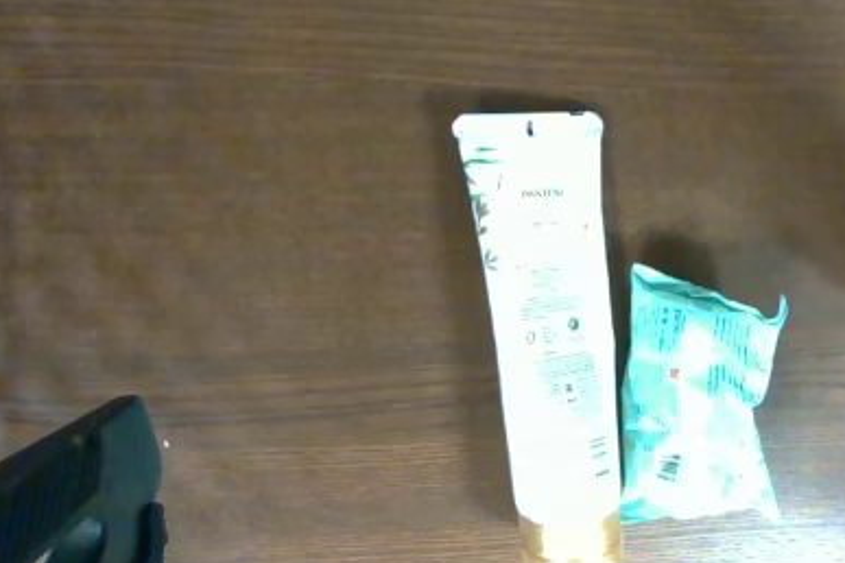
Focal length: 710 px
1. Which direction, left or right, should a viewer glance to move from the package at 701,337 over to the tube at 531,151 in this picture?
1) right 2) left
2) left
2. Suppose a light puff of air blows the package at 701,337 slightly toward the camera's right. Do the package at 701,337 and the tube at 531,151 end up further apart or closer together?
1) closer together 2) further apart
2) further apart
